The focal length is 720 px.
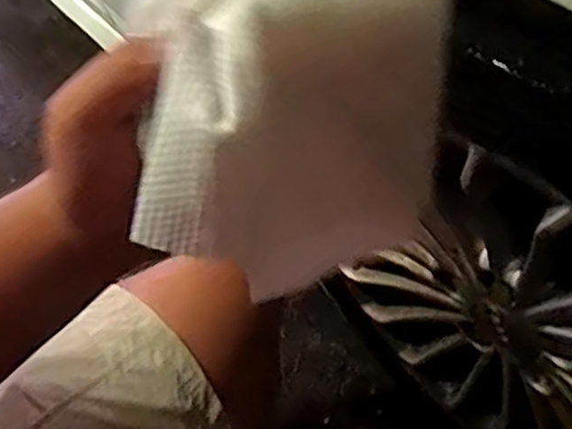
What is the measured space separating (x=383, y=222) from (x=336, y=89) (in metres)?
0.075

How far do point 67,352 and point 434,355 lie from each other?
0.395 m

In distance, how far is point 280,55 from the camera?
296 mm

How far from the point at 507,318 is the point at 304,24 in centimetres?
39.9

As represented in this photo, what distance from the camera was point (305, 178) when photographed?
320 millimetres

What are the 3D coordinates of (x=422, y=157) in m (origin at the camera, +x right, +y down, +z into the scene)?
(0.064, -0.027, 0.332)

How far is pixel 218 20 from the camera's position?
0.282 metres

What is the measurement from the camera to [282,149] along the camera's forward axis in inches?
12.30

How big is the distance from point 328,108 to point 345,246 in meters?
0.075

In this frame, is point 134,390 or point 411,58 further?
point 134,390

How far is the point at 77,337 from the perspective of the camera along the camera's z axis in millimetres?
574

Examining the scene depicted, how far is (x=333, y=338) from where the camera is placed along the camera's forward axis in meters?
0.960

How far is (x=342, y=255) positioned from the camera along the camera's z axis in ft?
1.160

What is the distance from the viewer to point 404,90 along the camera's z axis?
312mm

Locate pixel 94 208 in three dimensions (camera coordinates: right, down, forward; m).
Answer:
(-0.086, -0.003, 0.322)

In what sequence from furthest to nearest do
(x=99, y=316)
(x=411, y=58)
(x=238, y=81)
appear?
(x=99, y=316) → (x=411, y=58) → (x=238, y=81)

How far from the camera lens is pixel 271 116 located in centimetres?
30.6

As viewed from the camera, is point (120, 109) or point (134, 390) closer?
point (120, 109)

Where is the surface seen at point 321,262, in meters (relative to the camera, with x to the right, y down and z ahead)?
(0.018, 0.024, 0.352)

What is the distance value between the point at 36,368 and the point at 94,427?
0.206 feet

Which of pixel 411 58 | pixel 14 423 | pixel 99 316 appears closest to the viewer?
pixel 411 58

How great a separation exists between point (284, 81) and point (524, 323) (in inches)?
14.89
